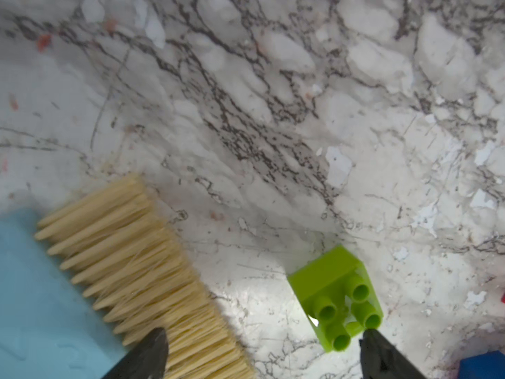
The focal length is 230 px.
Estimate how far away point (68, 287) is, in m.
0.087
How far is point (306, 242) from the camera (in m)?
0.113
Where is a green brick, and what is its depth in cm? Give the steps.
Position in the image: (332, 286)
Edges: (308, 314), (370, 282)
Size in the image = sqrt((370 - 308)^2 + (314 - 282)^2) = 70 px
Actual size ≈ 2.9 cm
Depth = focal length * actual size / size in the image = 230 * 2.9 / 70 = 9.5 cm
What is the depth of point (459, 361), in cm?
15.4
